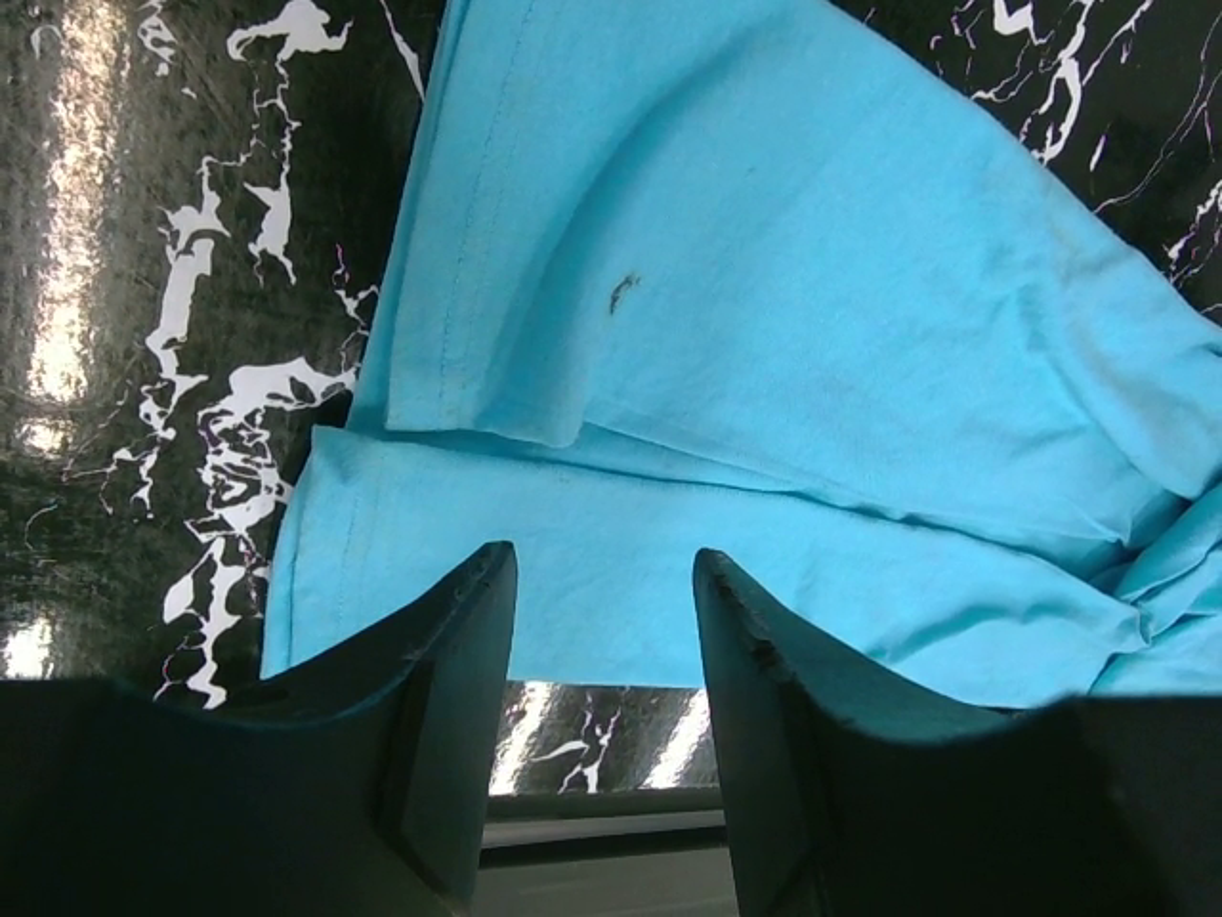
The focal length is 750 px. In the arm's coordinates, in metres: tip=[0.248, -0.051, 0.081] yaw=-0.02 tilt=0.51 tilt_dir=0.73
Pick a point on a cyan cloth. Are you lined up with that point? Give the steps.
Cyan cloth: at (732, 287)
Going straight down, the gripper lands at: (528, 440)
Gap right in the picture ≈ 0.064 m
Gap up in the picture ≈ 0.030 m
Picture right, in the arm's axes = (cos(yaw), sin(yaw)) = (cos(-0.02), sin(-0.02)) = (1.000, -0.020)
Picture up, in the arm's axes = (-sin(yaw), cos(yaw)) = (0.020, 1.000)
Move = gap right × picture right + gap up × picture up = 0.064 × (1.000, -0.020) + 0.030 × (0.020, 1.000) = (0.065, 0.029) m
New position = tip + move = (0.248, -0.051) + (0.065, 0.029) = (0.313, -0.022) m
Length of the move = √(0.065² + 0.029²) = 0.071 m
Lined up (within 0.02 m)? 0.071 ≥ 0.02, so no
